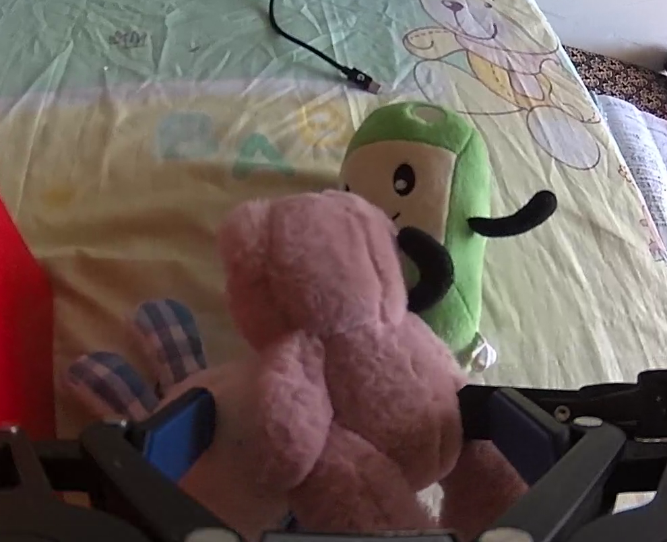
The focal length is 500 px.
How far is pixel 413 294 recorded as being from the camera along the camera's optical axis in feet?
0.606

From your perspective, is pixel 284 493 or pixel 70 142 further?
pixel 70 142

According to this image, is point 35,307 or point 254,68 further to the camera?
point 254,68

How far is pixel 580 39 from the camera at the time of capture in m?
0.638

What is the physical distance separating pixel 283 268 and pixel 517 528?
0.106m

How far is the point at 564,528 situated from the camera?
6.1 cm

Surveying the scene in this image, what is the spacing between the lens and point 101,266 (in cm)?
23.1

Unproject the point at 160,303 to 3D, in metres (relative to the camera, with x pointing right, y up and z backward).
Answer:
(-0.079, -0.015, -0.219)

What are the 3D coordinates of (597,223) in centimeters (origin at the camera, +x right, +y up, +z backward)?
(18.2, 3.3, -31.1)

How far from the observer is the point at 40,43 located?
30.1 centimetres

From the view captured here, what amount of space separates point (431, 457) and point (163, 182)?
205mm

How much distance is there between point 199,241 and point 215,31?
0.179 m

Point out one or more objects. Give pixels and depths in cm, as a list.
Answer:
- pink plush toy (319, 311): 15.1 cm
- green plush toy (434, 176): 20.2 cm

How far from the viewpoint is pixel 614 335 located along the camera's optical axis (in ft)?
0.897

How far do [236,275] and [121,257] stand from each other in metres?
0.110

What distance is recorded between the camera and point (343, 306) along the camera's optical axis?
152mm

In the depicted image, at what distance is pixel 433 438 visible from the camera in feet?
0.449

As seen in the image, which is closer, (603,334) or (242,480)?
(242,480)
